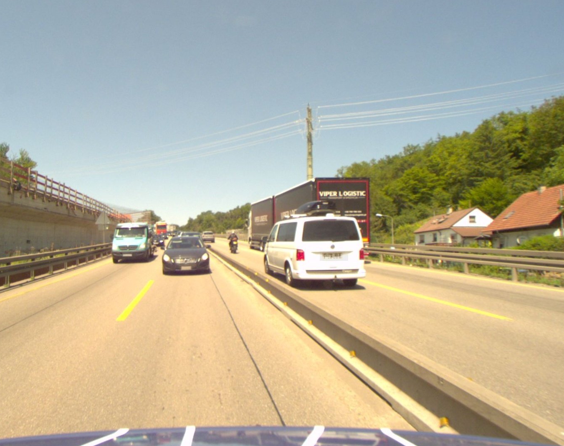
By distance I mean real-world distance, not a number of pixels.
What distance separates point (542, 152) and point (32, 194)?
88674 mm

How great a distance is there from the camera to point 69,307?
796 centimetres

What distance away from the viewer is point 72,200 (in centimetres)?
2703

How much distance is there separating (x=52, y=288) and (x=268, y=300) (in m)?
7.57

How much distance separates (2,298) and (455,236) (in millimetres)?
59471

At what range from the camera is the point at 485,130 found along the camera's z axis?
270ft

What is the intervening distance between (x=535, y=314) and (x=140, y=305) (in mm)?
8037

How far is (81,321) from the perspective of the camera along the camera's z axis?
6.69m

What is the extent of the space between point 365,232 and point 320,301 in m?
1.94

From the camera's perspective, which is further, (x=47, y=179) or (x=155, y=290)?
(x=47, y=179)

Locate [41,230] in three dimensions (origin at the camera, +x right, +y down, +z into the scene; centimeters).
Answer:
(-1679, 51, 2336)

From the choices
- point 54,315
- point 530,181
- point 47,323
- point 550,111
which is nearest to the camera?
point 47,323

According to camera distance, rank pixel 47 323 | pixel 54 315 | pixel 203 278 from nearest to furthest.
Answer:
pixel 47 323, pixel 54 315, pixel 203 278

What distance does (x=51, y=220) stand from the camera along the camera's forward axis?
24.5m

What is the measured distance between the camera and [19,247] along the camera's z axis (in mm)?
19862

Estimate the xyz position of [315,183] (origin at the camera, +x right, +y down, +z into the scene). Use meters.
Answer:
(1.25, -1.76, 18.34)

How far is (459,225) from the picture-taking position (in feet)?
199

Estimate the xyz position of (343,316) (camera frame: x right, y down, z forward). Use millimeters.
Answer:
(1080, 1833, 7881)

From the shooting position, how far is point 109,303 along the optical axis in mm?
8619

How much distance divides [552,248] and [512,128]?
2543 inches

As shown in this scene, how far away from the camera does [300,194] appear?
20381 mm

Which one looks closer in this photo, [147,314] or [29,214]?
[147,314]

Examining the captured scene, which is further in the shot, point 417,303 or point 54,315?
point 417,303
